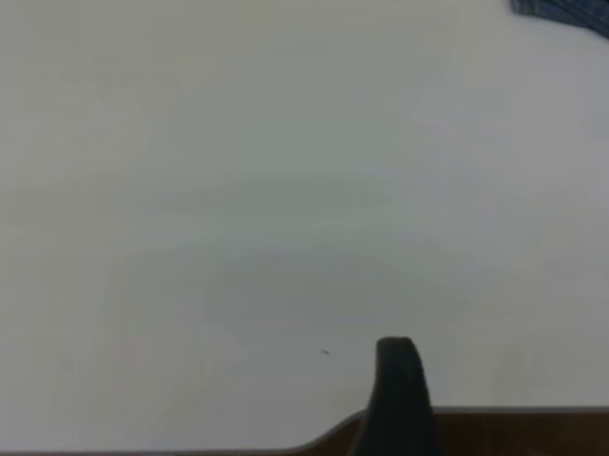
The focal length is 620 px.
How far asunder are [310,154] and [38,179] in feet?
0.61

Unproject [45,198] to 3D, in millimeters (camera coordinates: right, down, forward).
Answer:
(-172, -20, 421)

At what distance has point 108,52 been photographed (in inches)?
19.23

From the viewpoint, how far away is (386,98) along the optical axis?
443 mm

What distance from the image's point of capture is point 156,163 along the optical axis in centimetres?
42.7

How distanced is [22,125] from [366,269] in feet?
0.90

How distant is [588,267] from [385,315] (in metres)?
0.12

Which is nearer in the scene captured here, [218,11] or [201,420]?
[201,420]

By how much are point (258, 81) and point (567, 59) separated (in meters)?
0.22

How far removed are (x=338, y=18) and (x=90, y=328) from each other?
294 mm

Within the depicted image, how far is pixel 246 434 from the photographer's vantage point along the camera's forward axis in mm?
323

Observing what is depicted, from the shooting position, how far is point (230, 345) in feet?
1.16

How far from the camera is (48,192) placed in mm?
423

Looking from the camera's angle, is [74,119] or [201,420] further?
[74,119]

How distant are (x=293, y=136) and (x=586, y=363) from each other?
231 mm

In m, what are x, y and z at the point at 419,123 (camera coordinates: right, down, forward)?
(0.080, -0.073, 0.431)

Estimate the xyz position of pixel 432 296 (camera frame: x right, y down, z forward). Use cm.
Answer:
(7.4, 4.0, 35.8)

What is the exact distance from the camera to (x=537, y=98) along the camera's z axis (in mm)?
433

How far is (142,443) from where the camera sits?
1.074 feet

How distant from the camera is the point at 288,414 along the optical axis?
0.33m

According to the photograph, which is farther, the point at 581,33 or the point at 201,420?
the point at 581,33
